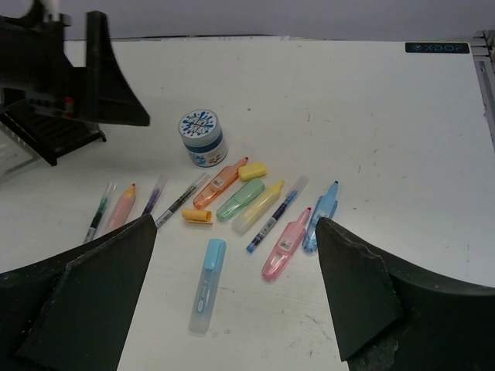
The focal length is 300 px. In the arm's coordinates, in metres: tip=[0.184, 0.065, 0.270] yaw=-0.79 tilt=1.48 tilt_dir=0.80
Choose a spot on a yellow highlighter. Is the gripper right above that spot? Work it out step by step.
Yellow highlighter: at (271, 195)
Going straight down, the gripper lands at: (277, 322)
Error right in the picture ~ 0.000 m
Error up in the picture ~ 0.172 m
Picture right, in the arm's axes = (cos(yaw), sin(yaw)) = (cos(-0.79), sin(-0.79)) = (0.704, -0.710)
Picture up, in the arm's axes = (-sin(yaw), cos(yaw)) = (0.710, 0.704)
Move = error right * picture right + error up * picture up = 0.000 * (0.704, -0.710) + 0.172 * (0.710, 0.704) = (0.122, 0.121) m
Target = tip + move = (0.184, 0.065) + (0.122, 0.121) = (0.306, 0.186) m
Distance to move = sqrt(0.122**2 + 0.121**2) = 0.172 m
Lined up (within 0.02 m)? 0.172 >= 0.02, so no
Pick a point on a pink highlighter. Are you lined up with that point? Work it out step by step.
Pink highlighter: at (291, 237)
Going straight down, the gripper lands at: (277, 322)
Error right in the picture ~ 0.024 m
Error up in the picture ~ 0.103 m
Picture right, in the arm's axes = (cos(yaw), sin(yaw)) = (cos(-0.79), sin(-0.79)) = (0.704, -0.710)
Picture up, in the arm's axes = (-sin(yaw), cos(yaw)) = (0.710, 0.704)
Move = error right * picture right + error up * picture up = 0.024 * (0.704, -0.710) + 0.103 * (0.710, 0.704) = (0.090, 0.055) m
Target = tip + move = (0.184, 0.065) + (0.090, 0.055) = (0.274, 0.120) m
Distance to move = sqrt(0.090**2 + 0.055**2) = 0.105 m
Lined up (within 0.02 m)? 0.105 >= 0.02, so no
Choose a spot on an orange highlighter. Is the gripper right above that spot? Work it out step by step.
Orange highlighter: at (227, 175)
Going straight down, the gripper lands at: (277, 322)
Error right in the picture ~ -0.067 m
Error up in the picture ~ 0.213 m
Picture right, in the arm's axes = (cos(yaw), sin(yaw)) = (cos(-0.79), sin(-0.79)) = (0.704, -0.710)
Picture up, in the arm's axes = (-sin(yaw), cos(yaw)) = (0.710, 0.704)
Move = error right * picture right + error up * picture up = -0.067 * (0.704, -0.710) + 0.213 * (0.710, 0.704) = (0.104, 0.198) m
Target = tip + move = (0.184, 0.065) + (0.104, 0.198) = (0.288, 0.263) m
Distance to move = sqrt(0.104**2 + 0.198**2) = 0.224 m
Lined up (within 0.02 m)? 0.224 >= 0.02, so no
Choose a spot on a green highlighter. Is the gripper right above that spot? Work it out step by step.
Green highlighter: at (250, 191)
Going straight down, the gripper lands at: (277, 322)
Error right in the picture ~ -0.031 m
Error up in the picture ~ 0.181 m
Picture right, in the arm's axes = (cos(yaw), sin(yaw)) = (cos(-0.79), sin(-0.79)) = (0.704, -0.710)
Picture up, in the arm's axes = (-sin(yaw), cos(yaw)) = (0.710, 0.704)
Move = error right * picture right + error up * picture up = -0.031 * (0.704, -0.710) + 0.181 * (0.710, 0.704) = (0.107, 0.149) m
Target = tip + move = (0.184, 0.065) + (0.107, 0.149) = (0.291, 0.214) m
Distance to move = sqrt(0.107**2 + 0.149**2) = 0.183 m
Lined up (within 0.02 m)? 0.183 >= 0.02, so no
